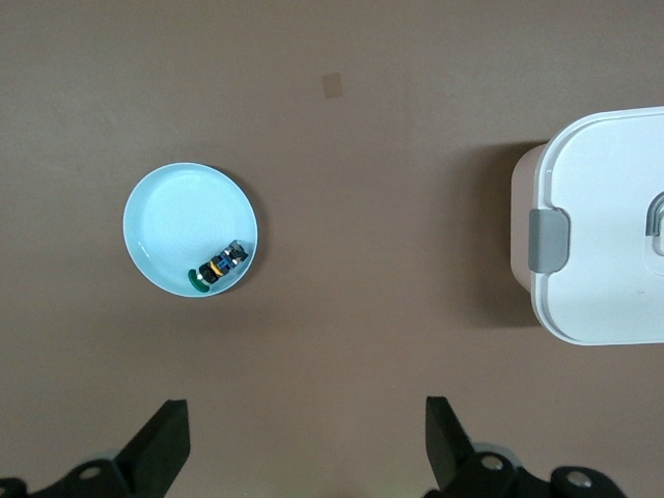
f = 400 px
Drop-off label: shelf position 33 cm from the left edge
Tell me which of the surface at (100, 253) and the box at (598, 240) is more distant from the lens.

The surface at (100, 253)

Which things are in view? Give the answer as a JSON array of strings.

["light blue plate", "small multicoloured item with a green end", "white lidded container", "black gripper parts"]

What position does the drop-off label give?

The label gives a position of 33 cm from the left edge.

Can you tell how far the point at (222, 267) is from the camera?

Roughly 0.532 m

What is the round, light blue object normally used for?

It is a plate, normally used for serving or holding food.

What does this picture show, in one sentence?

A light blue plate with a small black, blue, yellow and green item on it sits on a plain brownish surface, with a white lidded container to the right and two black gripper parts at the bottom edge.

